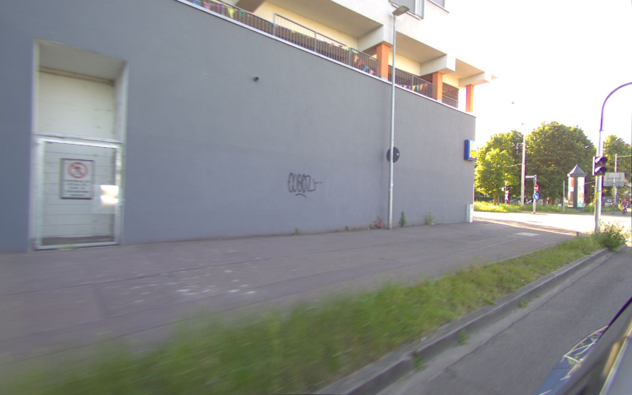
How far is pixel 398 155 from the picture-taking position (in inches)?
486

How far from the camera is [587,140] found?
5011 cm

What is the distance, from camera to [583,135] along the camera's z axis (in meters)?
50.3

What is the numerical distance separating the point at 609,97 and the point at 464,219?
753cm

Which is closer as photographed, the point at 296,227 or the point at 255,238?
the point at 255,238

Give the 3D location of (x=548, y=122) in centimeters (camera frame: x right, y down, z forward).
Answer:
(3623, -1044, 4993)

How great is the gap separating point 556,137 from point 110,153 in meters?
55.8

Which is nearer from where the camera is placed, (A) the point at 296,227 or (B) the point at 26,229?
(B) the point at 26,229

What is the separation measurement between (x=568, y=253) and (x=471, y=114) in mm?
11010

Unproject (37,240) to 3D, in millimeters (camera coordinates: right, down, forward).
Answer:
(-5896, 957, 7021)

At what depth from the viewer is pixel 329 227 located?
11005 millimetres

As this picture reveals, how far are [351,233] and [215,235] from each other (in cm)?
426

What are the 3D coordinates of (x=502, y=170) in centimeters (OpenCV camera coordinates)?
(2674, -322, 4581)

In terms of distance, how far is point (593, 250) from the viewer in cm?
885

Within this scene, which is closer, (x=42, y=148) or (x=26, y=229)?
(x=26, y=229)

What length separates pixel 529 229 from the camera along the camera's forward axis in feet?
44.3

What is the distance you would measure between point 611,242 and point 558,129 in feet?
162

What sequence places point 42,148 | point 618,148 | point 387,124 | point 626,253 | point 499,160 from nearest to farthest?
point 42,148
point 626,253
point 387,124
point 499,160
point 618,148

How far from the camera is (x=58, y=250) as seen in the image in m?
6.26

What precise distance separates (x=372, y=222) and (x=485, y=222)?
25.9ft

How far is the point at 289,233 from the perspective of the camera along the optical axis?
9905 mm

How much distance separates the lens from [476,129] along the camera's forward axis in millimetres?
17655

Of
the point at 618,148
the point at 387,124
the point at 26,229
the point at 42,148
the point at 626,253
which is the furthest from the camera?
the point at 618,148
